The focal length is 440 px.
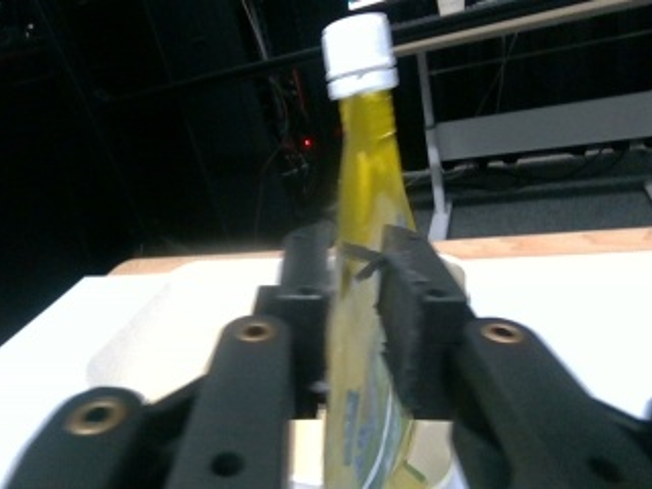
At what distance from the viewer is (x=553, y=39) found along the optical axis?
167.4 centimetres

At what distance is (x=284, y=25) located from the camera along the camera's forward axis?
5.957 ft

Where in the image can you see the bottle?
(367,172)

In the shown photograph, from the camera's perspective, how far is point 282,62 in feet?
3.67

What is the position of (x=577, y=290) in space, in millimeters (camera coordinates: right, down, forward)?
(205, 37, 368)

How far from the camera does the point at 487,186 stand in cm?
199.3

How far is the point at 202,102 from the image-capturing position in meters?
1.55

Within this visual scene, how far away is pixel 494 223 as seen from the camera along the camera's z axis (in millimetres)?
1713

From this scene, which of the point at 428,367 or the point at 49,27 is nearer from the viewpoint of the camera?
the point at 428,367

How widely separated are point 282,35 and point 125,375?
5.970 ft

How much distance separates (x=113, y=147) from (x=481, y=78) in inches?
55.21

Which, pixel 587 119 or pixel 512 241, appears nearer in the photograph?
pixel 512 241

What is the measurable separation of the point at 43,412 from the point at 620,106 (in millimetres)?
1770

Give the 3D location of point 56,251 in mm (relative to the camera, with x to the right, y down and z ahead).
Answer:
(-797, 21, 1270)

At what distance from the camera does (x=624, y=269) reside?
378mm

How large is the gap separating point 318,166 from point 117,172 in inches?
37.76

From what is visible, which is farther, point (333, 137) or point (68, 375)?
point (333, 137)

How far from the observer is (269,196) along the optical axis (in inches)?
68.00
